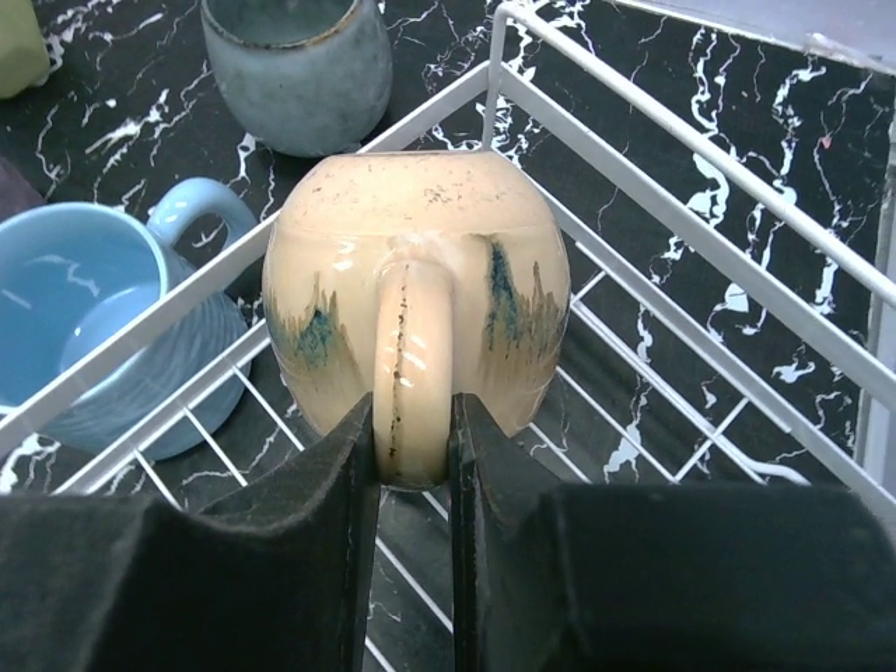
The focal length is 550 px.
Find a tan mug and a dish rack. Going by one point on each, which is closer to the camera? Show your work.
Tan mug: at (417, 266), depth ≈ 13.3 cm
Dish rack: at (493, 77), depth ≈ 22.3 cm
Compare the depths: 13.3 < 22.3
Closer: tan mug
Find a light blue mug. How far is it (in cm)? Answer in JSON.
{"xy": [81, 266], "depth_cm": 25.5}
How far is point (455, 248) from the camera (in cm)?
14.0
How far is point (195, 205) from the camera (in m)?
0.239
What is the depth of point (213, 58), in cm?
27.0
